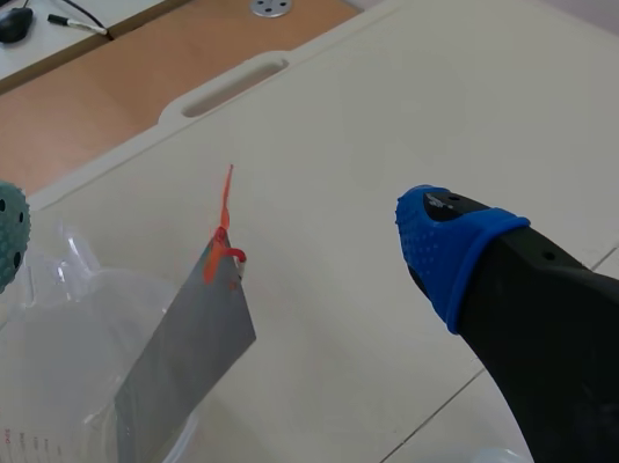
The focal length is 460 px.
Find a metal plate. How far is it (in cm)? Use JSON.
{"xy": [267, 6], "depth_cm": 80.9}
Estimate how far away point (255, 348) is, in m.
0.254
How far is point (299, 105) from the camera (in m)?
0.357
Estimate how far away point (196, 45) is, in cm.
76.7
